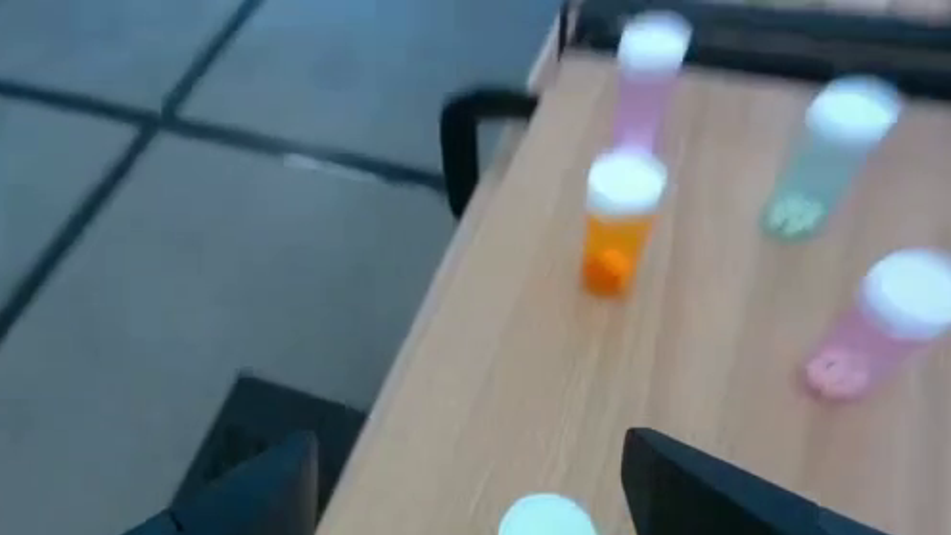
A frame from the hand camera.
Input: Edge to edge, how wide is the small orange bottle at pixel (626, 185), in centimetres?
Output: Roughly 2.4 cm
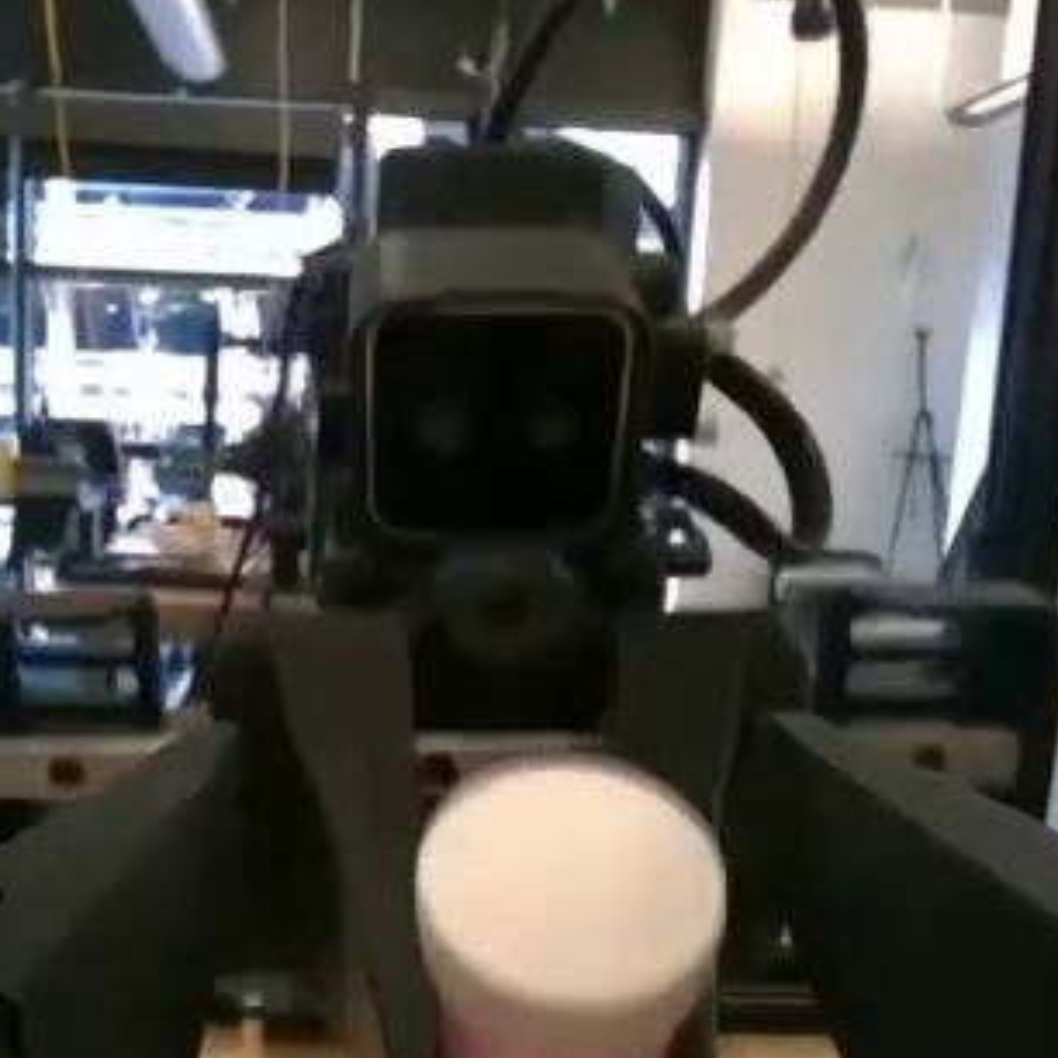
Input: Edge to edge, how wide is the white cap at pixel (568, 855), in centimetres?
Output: Roughly 2.5 cm
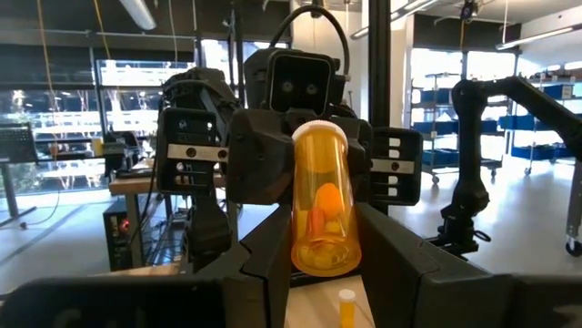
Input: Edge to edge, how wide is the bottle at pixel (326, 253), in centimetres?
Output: Roughly 2.0 cm
